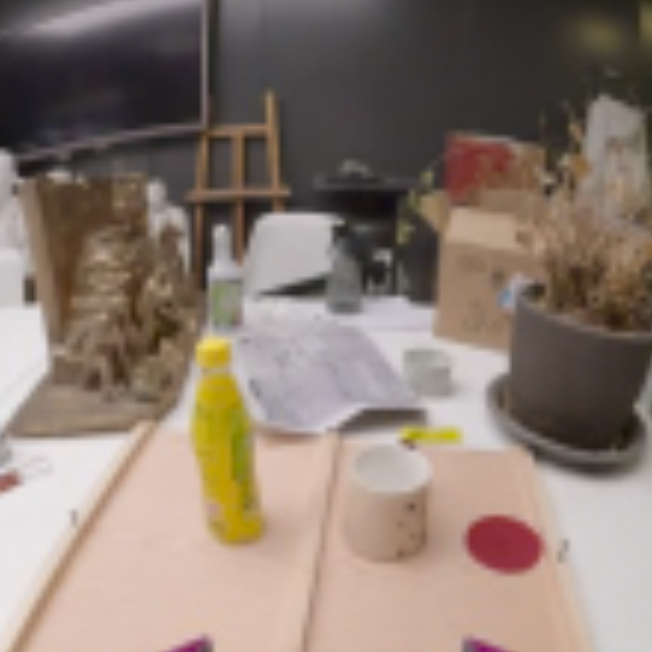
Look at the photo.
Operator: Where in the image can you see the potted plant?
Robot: (583, 317)
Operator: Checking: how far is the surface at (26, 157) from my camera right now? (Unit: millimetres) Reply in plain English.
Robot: Somewhere near 2431 mm.
